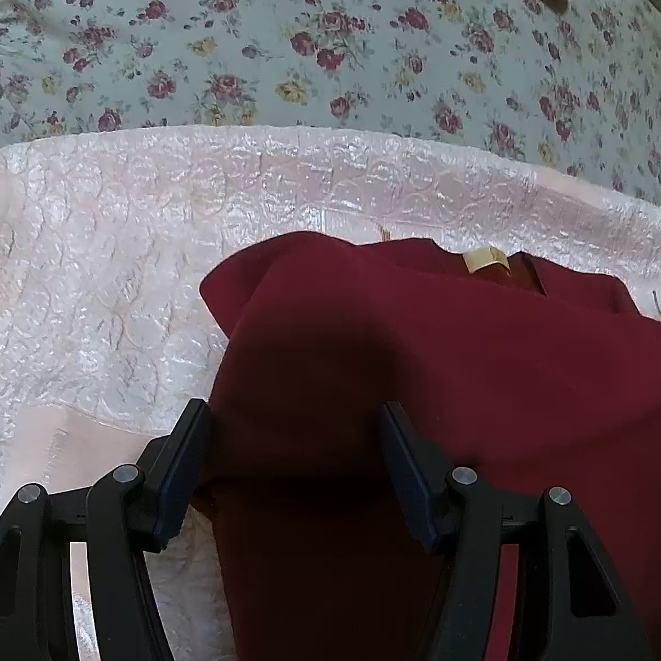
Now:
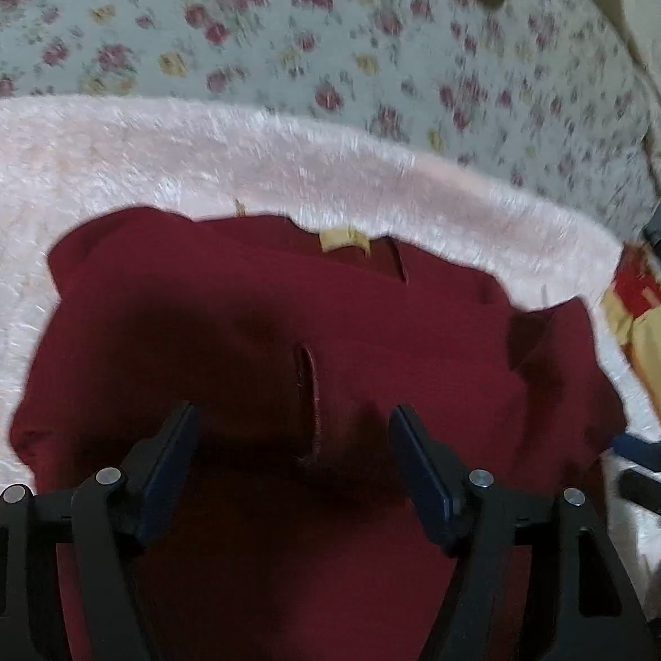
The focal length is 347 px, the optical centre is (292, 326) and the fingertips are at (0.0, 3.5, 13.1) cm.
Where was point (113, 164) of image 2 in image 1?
[250, 193]
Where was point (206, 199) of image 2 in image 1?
[351, 227]
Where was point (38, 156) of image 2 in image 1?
[165, 187]
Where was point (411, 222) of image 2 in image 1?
[539, 238]
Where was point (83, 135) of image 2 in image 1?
[214, 165]
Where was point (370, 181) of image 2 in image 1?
[501, 199]
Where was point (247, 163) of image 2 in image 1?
[387, 188]
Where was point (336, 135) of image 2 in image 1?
[466, 156]
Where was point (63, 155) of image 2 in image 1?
[194, 186]
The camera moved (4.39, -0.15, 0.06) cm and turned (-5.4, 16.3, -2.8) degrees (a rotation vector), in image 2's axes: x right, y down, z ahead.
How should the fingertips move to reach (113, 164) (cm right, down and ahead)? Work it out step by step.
Same point in image 1: (250, 193)
Lens distortion: too large to triangulate
Depth by eye ≈ 21.6 cm
Right of the camera ≈ -13.6 cm
Down from the camera ≈ -12.3 cm
From the fingertips = (right, down, depth) - fingertips = (-13.6, -12.3, 21.6) - (0.0, 3.5, 13.1) = (-13.6, -15.8, 8.5) cm
Between the fingers? no
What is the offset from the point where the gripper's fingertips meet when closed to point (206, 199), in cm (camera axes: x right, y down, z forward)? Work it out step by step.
Same point in image 1: (351, 227)
Lens distortion: too large to triangulate
Depth by eye ≈ 25.2 cm
Right of the camera ≈ -6.8 cm
Down from the camera ≈ -10.0 cm
From the fingertips = (right, down, depth) - fingertips = (-6.8, -10.0, 25.2) - (0.0, 3.5, 13.1) = (-6.8, -13.5, 12.1) cm
Between the fingers? no
